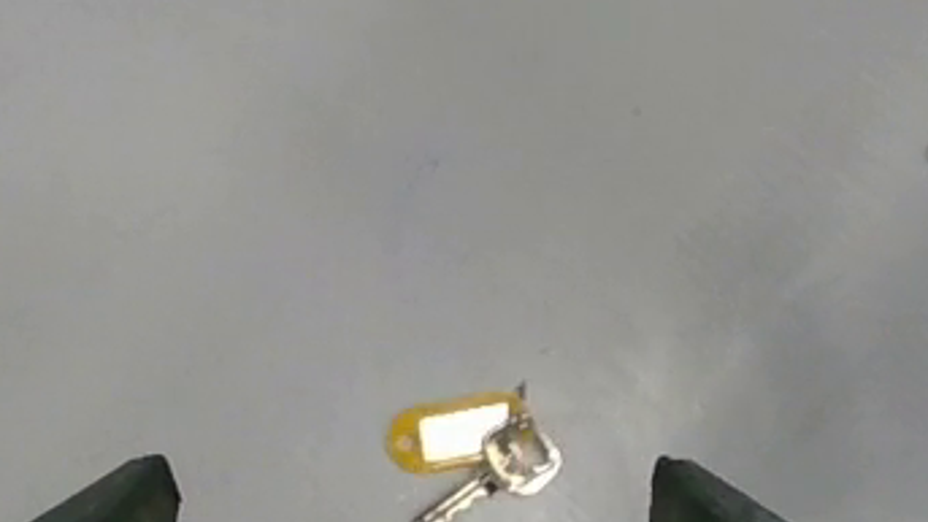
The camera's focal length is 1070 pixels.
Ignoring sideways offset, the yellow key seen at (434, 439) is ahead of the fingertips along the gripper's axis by 124 mm.
